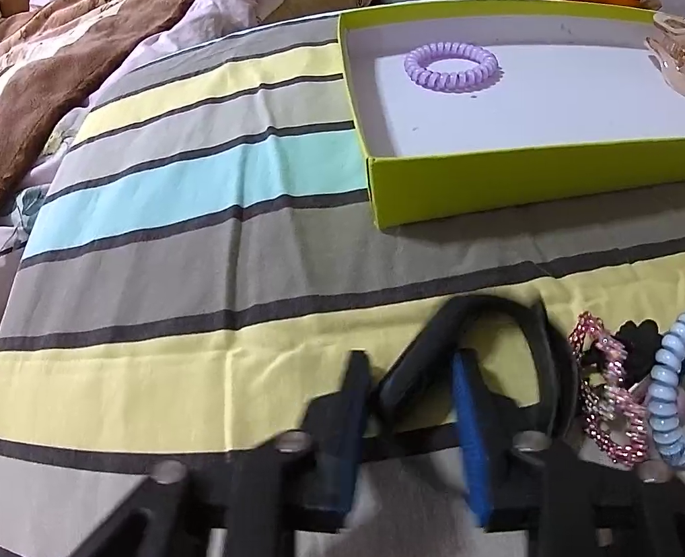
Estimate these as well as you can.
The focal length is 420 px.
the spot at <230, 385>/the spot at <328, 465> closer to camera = the spot at <328, 465>
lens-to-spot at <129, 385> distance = 14.2 cm
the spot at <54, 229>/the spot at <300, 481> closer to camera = the spot at <300, 481>
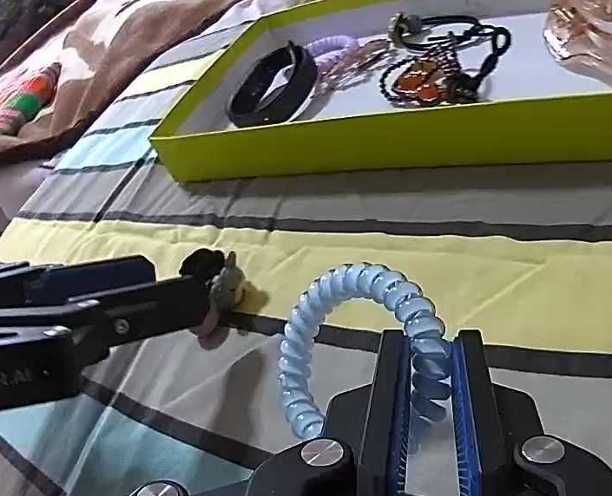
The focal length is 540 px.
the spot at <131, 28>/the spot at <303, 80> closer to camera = the spot at <303, 80>
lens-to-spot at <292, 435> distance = 17.2 cm
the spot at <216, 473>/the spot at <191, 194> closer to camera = the spot at <216, 473>
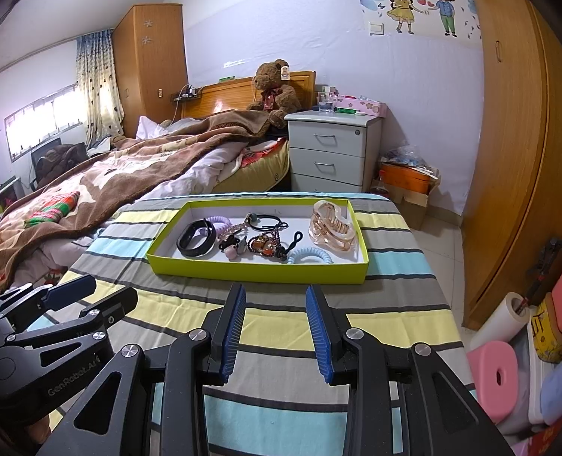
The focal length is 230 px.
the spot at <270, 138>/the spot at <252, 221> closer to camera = the spot at <252, 221>
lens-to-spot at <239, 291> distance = 11.0 cm
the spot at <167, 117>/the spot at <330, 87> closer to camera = the spot at <330, 87>
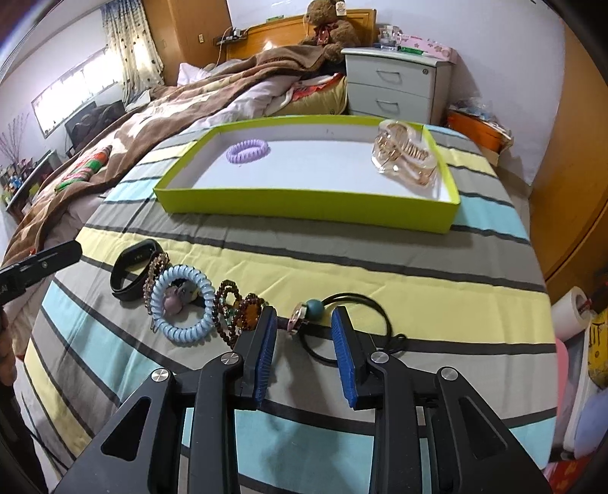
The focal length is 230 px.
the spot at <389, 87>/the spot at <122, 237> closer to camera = the spot at <122, 237>
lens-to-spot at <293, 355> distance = 12.9 cm
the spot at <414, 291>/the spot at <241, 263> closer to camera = the spot at <414, 291>
